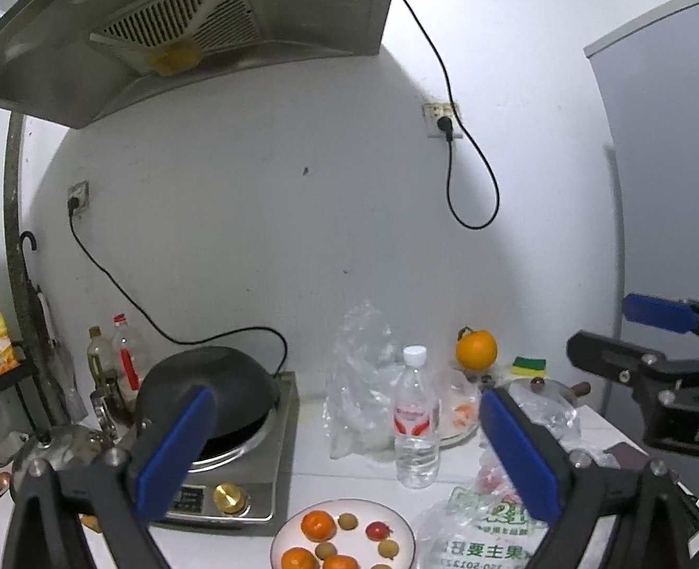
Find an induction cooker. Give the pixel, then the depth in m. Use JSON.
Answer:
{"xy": [242, 480], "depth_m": 0.371}

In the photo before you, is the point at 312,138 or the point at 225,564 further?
the point at 312,138

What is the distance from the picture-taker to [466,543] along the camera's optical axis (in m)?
0.29

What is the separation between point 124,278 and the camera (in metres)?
0.70

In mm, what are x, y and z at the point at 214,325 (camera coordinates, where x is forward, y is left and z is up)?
(729, 327, -98)

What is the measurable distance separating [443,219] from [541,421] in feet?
1.61

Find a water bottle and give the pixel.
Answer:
[417,423]

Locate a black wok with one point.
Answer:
(211, 380)

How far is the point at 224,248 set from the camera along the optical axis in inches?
27.70

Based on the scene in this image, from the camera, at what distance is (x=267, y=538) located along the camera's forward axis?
0.34 metres

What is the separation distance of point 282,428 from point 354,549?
0.25 metres

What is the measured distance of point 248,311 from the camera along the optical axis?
0.73 m

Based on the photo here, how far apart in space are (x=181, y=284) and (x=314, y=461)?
1.672 feet

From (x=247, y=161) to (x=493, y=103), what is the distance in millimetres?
628

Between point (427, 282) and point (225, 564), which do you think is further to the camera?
point (427, 282)

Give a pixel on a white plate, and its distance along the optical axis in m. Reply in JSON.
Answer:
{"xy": [403, 530], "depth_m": 0.315}

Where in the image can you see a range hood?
(164, 39)

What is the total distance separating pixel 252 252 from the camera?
2.324 ft

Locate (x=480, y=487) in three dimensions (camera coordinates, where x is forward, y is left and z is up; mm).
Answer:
(363, -188, -285)

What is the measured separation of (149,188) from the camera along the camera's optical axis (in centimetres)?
67.2

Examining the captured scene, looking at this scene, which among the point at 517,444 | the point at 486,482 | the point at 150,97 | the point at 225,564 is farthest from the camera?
the point at 150,97

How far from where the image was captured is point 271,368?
74.7 cm

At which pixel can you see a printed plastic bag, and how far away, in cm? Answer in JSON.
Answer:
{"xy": [473, 544], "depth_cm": 28.8}
